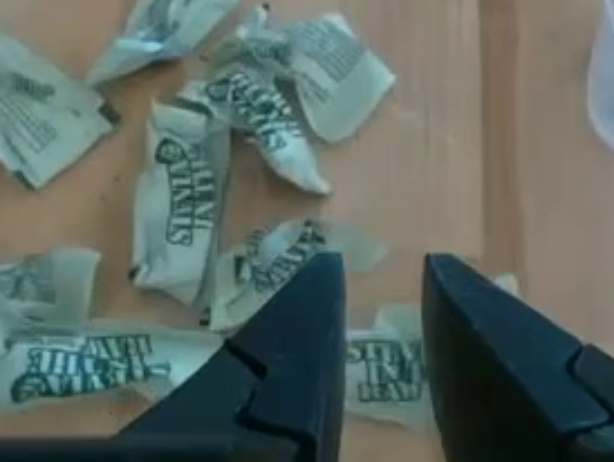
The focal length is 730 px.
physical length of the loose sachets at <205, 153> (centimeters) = 4.8
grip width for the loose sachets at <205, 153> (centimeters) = 2.1
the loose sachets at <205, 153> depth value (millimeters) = 194
